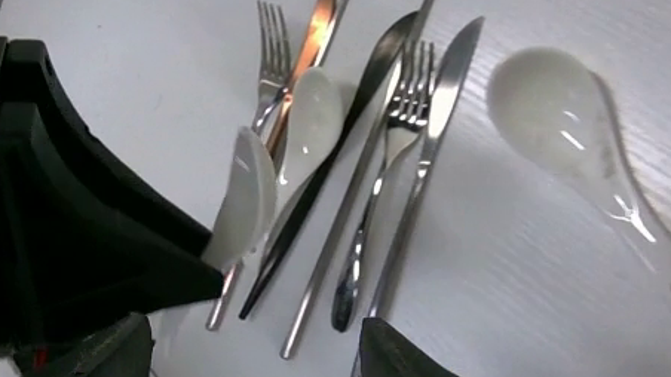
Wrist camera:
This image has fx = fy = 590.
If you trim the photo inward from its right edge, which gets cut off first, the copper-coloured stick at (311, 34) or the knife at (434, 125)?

the knife

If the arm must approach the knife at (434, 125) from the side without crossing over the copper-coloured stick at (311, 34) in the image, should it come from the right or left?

right

